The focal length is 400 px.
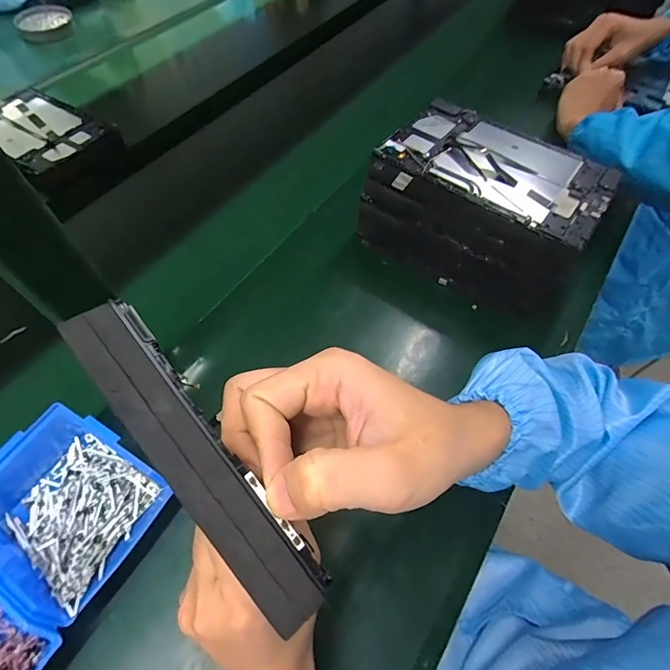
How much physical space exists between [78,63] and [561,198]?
3.806ft

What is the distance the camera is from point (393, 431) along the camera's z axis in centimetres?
17.3

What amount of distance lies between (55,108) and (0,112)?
0.275 ft

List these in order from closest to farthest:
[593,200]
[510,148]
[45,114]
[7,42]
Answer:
[593,200], [510,148], [45,114], [7,42]

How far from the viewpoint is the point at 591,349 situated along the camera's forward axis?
2.851 ft

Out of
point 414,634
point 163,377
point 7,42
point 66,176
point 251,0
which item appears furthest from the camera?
point 251,0

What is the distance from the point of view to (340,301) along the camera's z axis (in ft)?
1.642

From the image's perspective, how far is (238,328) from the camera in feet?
1.606

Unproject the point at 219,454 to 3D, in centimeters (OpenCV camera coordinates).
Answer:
(-4.7, 4.8, 16.1)

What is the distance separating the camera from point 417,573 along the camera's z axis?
0.357 meters

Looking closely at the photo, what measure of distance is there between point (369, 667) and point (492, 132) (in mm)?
559

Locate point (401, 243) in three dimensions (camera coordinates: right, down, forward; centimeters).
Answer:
(8.4, -11.6, 50.6)

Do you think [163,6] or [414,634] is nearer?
[414,634]

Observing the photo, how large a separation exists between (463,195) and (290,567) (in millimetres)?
386

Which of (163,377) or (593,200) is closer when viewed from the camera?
(163,377)

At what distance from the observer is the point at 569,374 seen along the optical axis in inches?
13.07

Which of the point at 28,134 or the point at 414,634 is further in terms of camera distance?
the point at 28,134

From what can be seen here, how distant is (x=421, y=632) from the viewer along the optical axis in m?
0.335

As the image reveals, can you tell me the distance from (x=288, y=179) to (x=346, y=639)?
584mm

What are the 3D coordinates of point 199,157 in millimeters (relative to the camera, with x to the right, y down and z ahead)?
(-223, -293, 656)

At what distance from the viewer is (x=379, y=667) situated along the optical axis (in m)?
0.323

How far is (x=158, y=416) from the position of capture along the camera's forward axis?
0.511 ft

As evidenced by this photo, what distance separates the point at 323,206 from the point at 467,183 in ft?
0.745
